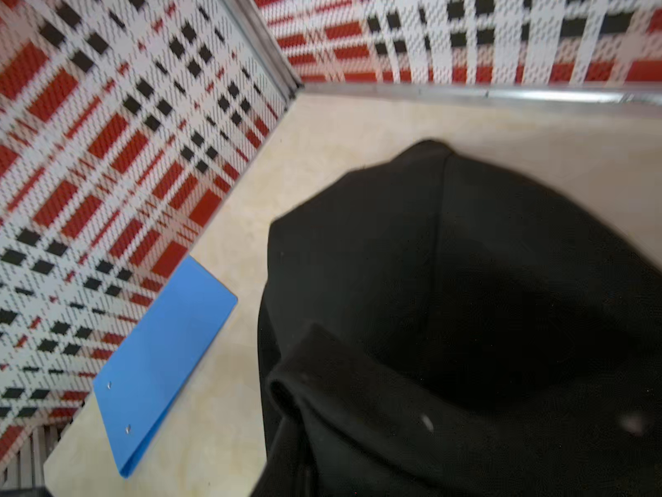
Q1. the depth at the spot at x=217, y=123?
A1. Around 50.8 centimetres.

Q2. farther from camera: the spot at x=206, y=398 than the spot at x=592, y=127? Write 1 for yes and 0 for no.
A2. 1

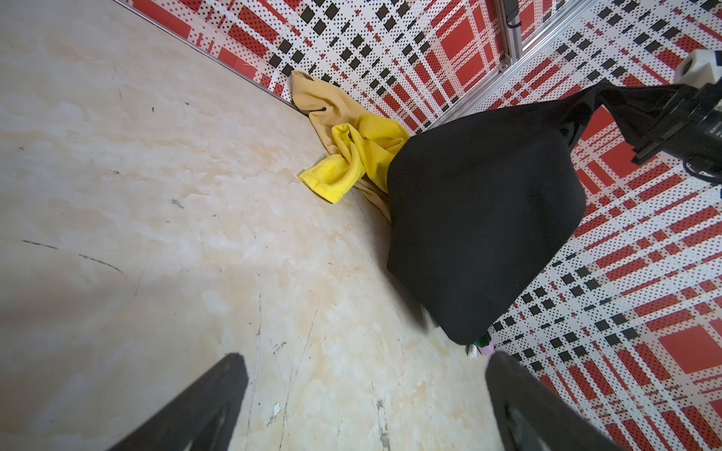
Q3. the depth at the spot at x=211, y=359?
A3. Around 18.5 centimetres.

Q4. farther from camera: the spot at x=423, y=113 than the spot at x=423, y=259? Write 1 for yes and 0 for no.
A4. 1

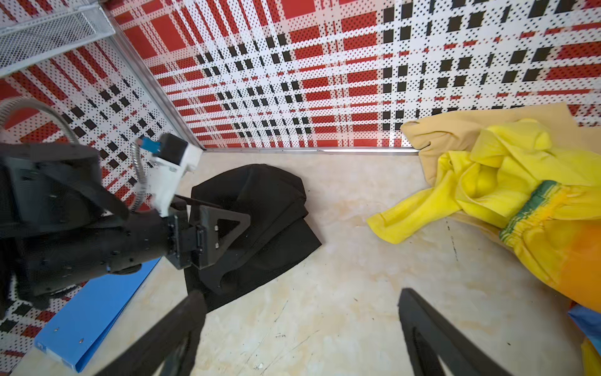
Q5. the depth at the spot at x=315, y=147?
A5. Around 66.8 centimetres.

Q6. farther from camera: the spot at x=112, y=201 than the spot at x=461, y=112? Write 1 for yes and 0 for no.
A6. 0

